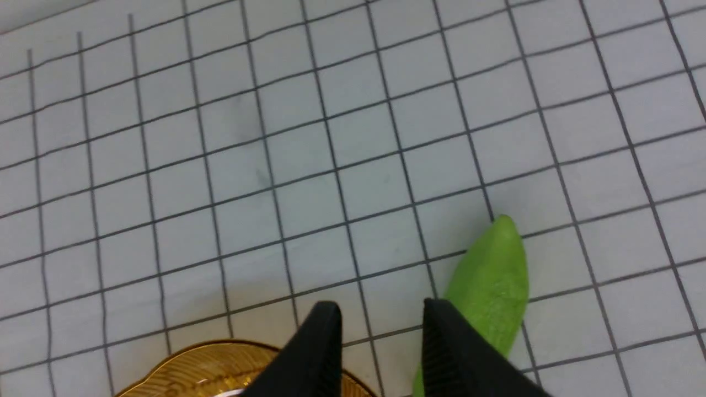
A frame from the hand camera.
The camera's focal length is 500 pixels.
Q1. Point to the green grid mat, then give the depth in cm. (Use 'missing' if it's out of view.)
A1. missing

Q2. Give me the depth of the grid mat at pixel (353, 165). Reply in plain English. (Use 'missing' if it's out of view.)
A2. The depth is 35.5 cm.

